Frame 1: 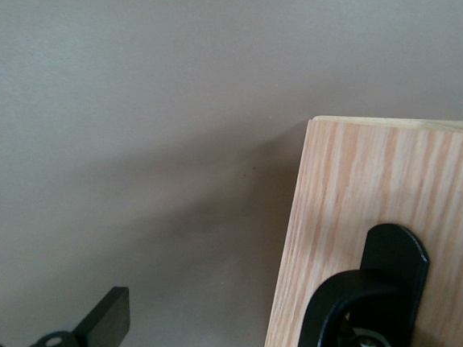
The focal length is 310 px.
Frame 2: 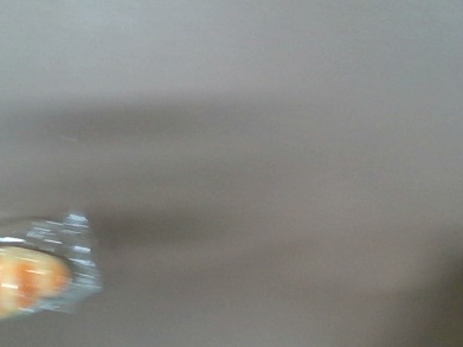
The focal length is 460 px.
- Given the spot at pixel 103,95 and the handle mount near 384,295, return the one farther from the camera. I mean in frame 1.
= spot at pixel 103,95
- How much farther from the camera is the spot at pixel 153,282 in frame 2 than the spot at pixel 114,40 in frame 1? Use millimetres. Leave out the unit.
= 148
